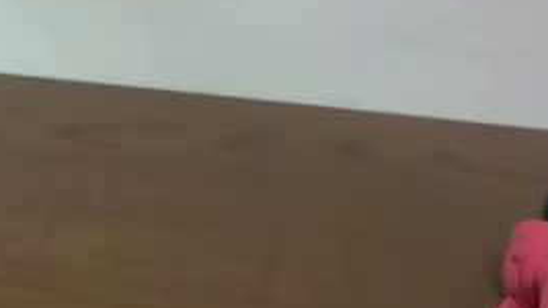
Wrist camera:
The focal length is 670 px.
The camera is separated from the spot at column 101, row 261 by 38.0 cm.
Ranking the spot at column 226, row 237 and the spot at column 448, row 122 by depth, the farther comes out as the spot at column 448, row 122.
The depth of the spot at column 440, row 60 is 59.0 cm.
